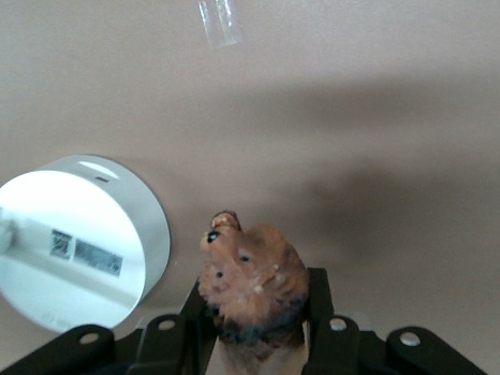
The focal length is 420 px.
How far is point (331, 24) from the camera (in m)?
0.245
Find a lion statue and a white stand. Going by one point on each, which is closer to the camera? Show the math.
Lion statue: pixel (251, 278), depth ≈ 12.8 cm
White stand: pixel (76, 243), depth ≈ 26.8 cm
Comparison: 12.8 < 26.8
Answer: lion statue
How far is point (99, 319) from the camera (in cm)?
27.7
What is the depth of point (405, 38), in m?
0.240
